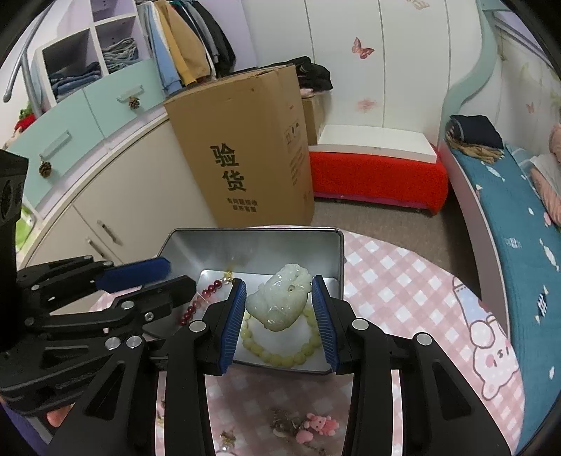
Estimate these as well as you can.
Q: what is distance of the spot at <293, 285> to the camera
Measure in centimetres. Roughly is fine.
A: 12 cm.
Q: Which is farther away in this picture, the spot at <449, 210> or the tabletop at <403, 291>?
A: The spot at <449, 210>.
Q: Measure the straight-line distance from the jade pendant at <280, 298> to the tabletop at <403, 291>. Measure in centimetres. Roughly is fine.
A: 12 cm.
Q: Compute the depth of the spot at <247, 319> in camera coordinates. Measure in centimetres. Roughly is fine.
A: 18 cm.
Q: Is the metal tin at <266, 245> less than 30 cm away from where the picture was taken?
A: Yep.
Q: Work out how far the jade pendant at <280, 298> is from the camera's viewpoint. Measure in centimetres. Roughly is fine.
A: 12 cm.
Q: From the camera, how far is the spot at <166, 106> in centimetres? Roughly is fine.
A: 66 cm.
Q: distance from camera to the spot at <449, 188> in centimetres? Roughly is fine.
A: 102 cm.
